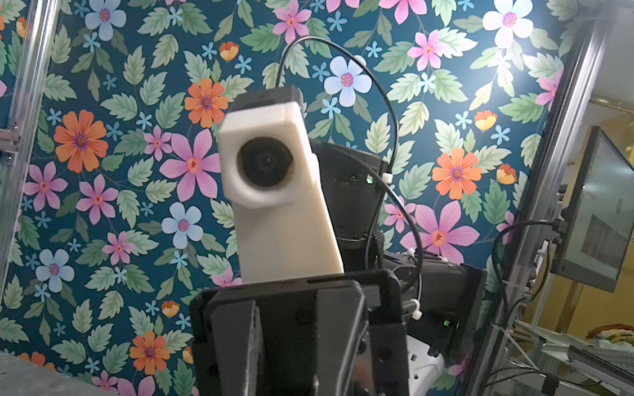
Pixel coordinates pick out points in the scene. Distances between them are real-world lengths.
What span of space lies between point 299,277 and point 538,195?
0.653 meters

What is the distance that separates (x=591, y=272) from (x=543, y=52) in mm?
369

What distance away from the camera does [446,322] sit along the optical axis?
0.488 meters

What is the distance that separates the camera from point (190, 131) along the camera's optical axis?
759 mm

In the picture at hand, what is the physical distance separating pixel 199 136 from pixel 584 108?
693mm

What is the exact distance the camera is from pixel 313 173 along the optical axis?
0.529ft

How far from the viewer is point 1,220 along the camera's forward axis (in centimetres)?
74.6

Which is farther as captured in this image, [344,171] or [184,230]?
[184,230]

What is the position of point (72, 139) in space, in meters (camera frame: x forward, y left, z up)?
(0.770, 0.511, 0.111)

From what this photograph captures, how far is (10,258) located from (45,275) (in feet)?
0.278

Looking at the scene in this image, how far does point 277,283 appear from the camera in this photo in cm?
18.6

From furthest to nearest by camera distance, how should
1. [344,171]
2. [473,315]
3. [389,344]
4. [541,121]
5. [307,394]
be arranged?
[541,121] → [473,315] → [344,171] → [389,344] → [307,394]

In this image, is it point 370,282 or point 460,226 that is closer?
point 370,282

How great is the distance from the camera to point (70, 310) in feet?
2.490

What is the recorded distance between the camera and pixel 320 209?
18.8 cm

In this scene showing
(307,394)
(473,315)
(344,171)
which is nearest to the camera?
(307,394)

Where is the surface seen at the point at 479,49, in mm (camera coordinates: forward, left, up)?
(739, -289, 244)

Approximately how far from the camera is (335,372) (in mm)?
129

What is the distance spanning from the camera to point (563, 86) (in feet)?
2.356

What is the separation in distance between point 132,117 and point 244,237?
2.263 ft

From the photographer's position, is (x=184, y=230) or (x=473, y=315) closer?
(x=473, y=315)

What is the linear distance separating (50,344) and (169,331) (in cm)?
27.0

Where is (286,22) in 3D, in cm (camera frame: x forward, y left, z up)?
(75.2, 6.2, 30.5)
